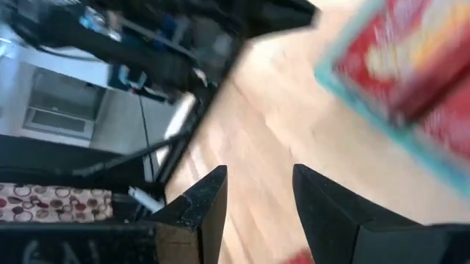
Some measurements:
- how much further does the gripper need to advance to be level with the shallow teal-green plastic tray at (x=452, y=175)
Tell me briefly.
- 8.2 centimeters in the pointing direction.
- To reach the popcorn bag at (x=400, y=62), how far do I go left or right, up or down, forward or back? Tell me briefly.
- The popcorn bag at (x=400, y=62) is 16.4 centimeters to the right, 3.9 centimeters up and 16.5 centimeters forward.
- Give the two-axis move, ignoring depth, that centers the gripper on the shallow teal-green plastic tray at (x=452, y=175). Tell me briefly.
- Move the gripper 17.7 centimeters to the right and 5.0 centimeters down.
